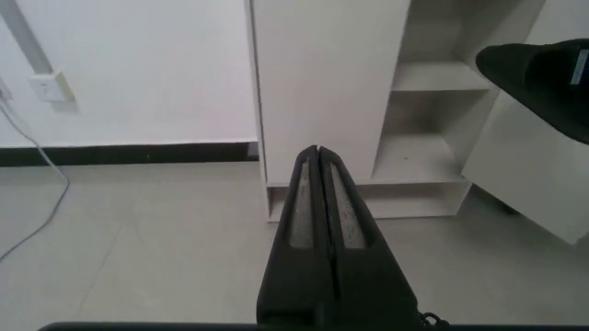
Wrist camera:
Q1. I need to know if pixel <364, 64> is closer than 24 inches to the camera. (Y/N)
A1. Y.

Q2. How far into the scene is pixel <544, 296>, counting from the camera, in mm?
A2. 548 millimeters.

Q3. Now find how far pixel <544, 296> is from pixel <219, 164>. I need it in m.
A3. 0.747 meters.

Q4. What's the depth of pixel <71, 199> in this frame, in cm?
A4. 72.6 centimeters.

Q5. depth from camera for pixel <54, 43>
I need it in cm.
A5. 63.6 centimeters.

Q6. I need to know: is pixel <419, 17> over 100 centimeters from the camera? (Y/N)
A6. N.

